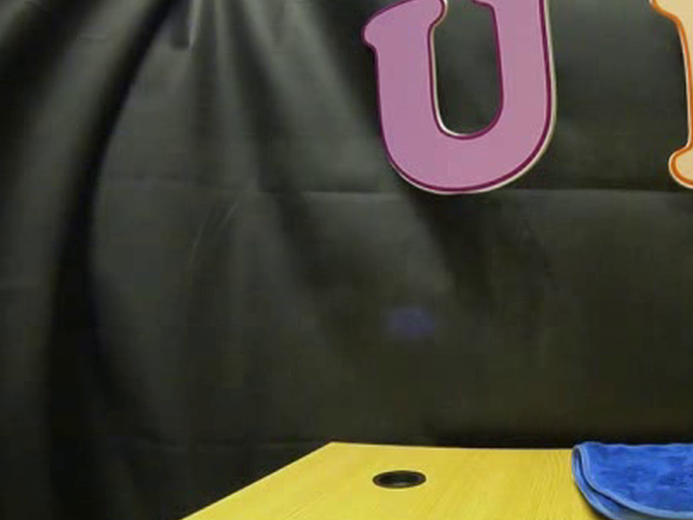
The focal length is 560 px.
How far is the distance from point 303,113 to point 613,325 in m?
0.522

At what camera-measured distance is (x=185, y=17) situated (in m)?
0.673

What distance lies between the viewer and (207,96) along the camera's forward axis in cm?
68.5

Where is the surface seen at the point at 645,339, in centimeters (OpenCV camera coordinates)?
(36.1, 10.8, 58.7)

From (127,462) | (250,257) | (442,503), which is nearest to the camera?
(442,503)

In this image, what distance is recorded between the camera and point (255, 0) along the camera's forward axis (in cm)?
74.3

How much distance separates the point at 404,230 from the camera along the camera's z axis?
0.710 m

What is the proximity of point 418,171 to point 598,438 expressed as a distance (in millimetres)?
460

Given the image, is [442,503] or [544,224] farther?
[544,224]

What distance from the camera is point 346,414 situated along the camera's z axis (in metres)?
0.726

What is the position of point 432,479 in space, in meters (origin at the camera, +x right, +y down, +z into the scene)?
(0.081, 0.268, 0.544)

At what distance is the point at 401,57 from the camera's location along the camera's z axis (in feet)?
2.308

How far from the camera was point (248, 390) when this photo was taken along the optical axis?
0.684m

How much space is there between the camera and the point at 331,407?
0.726m

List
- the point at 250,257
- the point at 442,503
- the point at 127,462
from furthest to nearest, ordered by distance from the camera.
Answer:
the point at 250,257 > the point at 127,462 > the point at 442,503

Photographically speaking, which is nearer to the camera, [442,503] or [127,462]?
[442,503]

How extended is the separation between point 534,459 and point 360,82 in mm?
610

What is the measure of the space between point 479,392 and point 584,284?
0.211 metres

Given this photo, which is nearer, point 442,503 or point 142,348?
point 442,503

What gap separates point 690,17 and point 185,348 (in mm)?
784

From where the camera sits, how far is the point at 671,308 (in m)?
0.572

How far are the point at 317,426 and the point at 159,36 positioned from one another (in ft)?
2.058

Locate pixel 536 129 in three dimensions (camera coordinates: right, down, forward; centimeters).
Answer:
(20.6, -17.4, 58.4)
